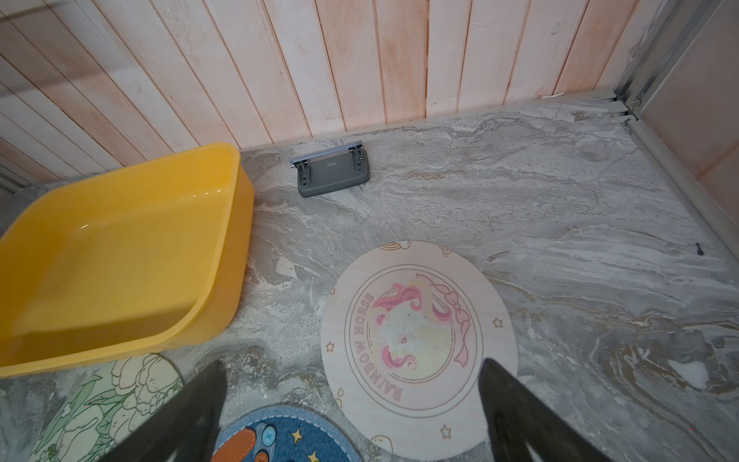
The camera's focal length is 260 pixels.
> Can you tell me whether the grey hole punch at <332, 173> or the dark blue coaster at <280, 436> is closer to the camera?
dark blue coaster
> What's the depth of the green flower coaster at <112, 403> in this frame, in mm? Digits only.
281
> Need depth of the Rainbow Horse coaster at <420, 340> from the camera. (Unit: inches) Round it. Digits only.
10
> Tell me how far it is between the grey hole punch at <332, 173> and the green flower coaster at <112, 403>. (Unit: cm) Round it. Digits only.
35
